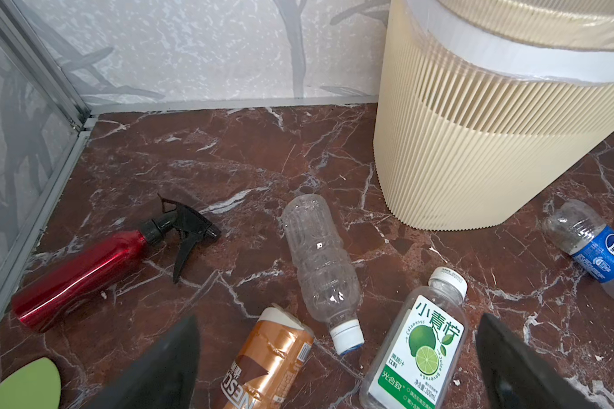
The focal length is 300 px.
[request] To push the brown bottle at 263,373 away from the lime-label bottle at 417,354, which side of the brown bottle at 263,373 does my hand go on, left or right, from the camera's view?
[reply] right
[request] A caption banner slides in from one edge of the photo. From which edge, bottom or top, must it come to cover the red spray bottle at 94,270 before the brown bottle at 263,373?
[reply] top
[request] If the wrist rolled 180 degrees so the camera is upside down, would the lime-label bottle at 417,354 show up to the left or right of the red spray bottle at 94,270?
[reply] left
[request] Judging by the camera image, is 'the gripper is not to the left of the brown bottle at 263,373' true or false?
[reply] true
